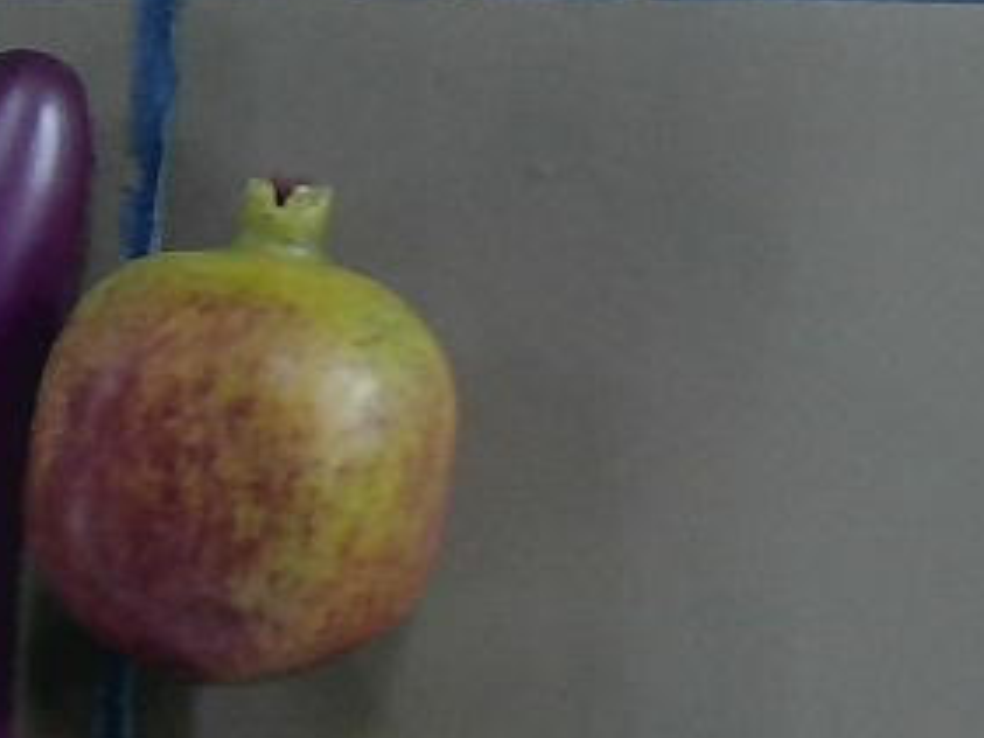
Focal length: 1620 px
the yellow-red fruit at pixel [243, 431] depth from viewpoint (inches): 10.0
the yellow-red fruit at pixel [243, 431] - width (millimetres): 75
